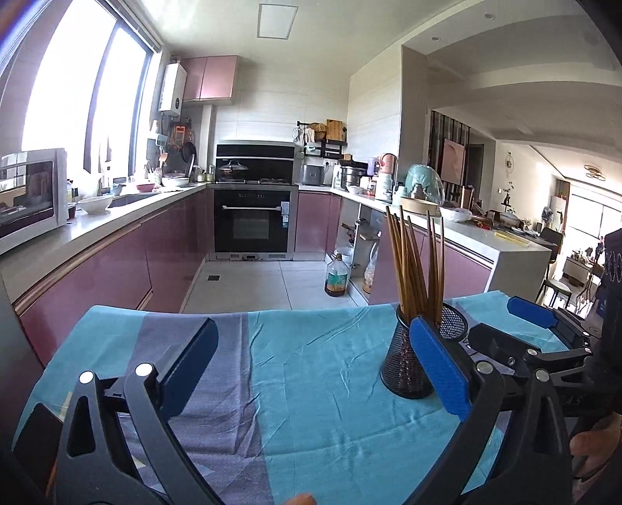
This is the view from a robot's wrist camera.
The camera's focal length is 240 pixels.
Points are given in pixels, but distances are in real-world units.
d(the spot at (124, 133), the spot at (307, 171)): 1.831 metres.
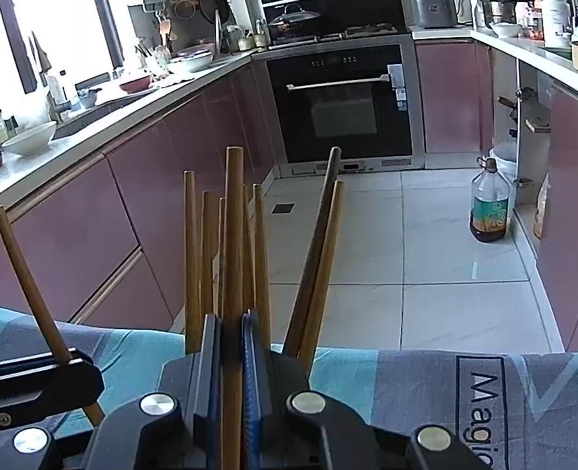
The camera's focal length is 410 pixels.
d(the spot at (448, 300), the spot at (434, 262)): 0.221 metres.
